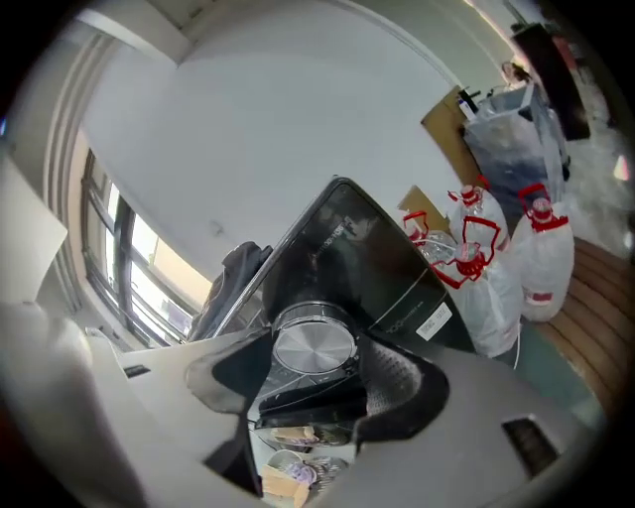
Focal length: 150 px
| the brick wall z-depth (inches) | not found |
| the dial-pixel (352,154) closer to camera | dial |
